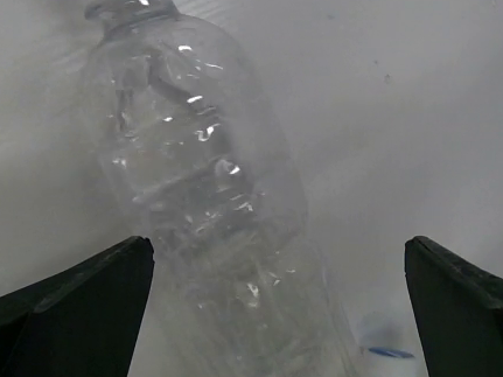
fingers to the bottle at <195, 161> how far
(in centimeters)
3.9 centimeters
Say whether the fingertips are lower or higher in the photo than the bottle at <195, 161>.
lower
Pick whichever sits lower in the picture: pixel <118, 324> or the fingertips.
pixel <118, 324>
